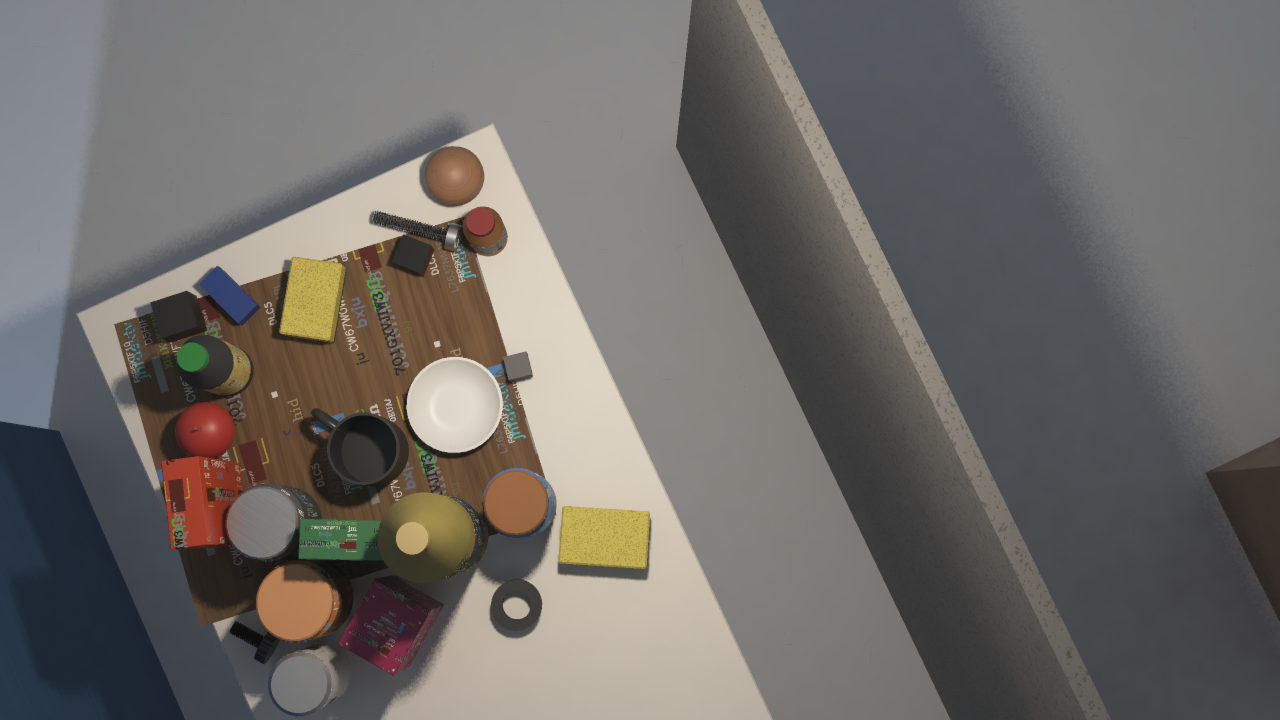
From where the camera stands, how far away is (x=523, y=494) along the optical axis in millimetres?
1741

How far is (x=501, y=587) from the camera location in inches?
72.65

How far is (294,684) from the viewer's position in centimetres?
173.3

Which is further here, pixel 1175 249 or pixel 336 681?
pixel 1175 249

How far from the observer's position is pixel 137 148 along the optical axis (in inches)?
100.56

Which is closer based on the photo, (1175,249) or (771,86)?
(771,86)

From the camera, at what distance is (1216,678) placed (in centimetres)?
248.1

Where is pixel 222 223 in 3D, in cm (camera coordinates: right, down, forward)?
(-63.2, -20.7, 254.3)

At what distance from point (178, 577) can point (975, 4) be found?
1485 mm

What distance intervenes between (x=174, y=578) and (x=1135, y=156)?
1.580 metres

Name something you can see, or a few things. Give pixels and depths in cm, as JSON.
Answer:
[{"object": "jar", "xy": [304, 600], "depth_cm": 174.4}, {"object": "block", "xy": [413, 255], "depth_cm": 186.6}]

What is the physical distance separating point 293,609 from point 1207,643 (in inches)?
55.94

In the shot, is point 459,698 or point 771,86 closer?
point 771,86

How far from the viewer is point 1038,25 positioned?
8.456 ft

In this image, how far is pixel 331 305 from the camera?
1860 mm

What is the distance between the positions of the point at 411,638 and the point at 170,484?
29.0 cm

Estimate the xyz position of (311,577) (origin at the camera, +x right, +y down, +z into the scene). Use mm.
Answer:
(-342, 226, 1746)

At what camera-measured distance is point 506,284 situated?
1.897 metres
